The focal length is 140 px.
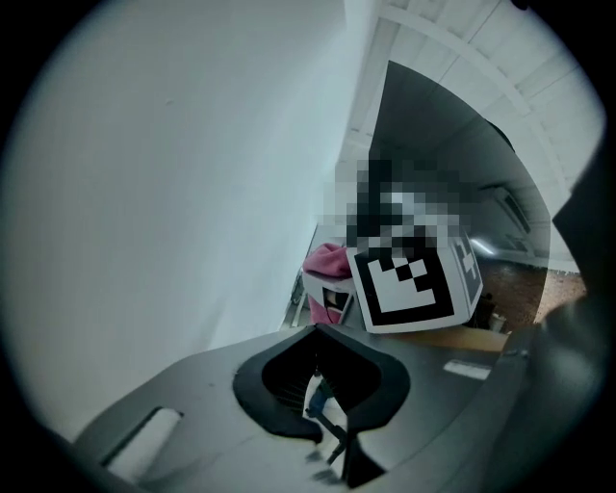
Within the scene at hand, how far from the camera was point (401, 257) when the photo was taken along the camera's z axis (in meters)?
0.08

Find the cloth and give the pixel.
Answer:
(325, 260)

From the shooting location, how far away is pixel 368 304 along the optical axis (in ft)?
0.30

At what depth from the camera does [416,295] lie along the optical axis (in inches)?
2.67

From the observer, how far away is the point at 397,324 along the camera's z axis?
75 mm

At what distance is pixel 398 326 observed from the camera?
0.243ft

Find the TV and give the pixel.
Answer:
(433, 125)
